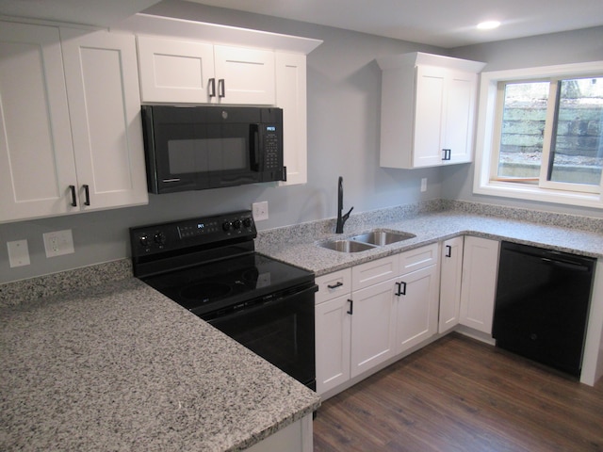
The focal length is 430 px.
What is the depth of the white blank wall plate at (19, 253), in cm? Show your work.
Edge pixels: (16, 240), (20, 266)
True size: about 11.7 cm
Apparent size = sqrt((20 - 16)^2 + (266 - 240)^2) = 26 px
Distance from the camera = focal length * true size / apparent size = 430 * 11.7 / 26 = 193.5 cm
